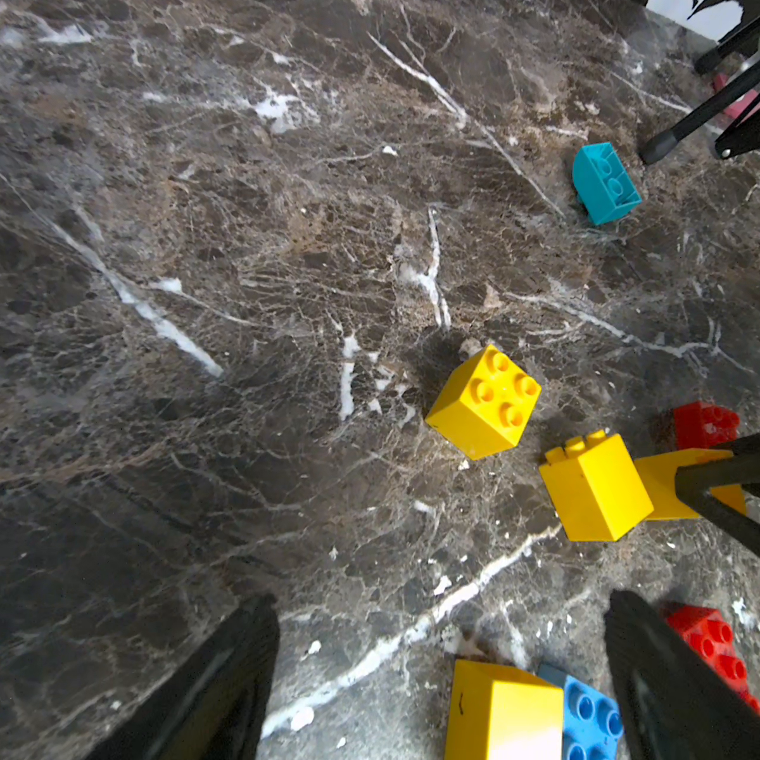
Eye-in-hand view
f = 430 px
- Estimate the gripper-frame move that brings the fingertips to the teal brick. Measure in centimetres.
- 12 cm to the right, 6 cm up and 26 cm forward in the gripper frame.
